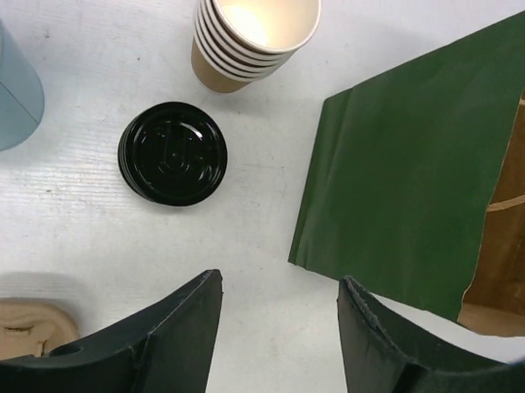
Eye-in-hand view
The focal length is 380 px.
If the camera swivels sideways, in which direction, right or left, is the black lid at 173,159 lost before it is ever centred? Right
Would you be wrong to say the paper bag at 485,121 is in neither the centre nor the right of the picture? Yes
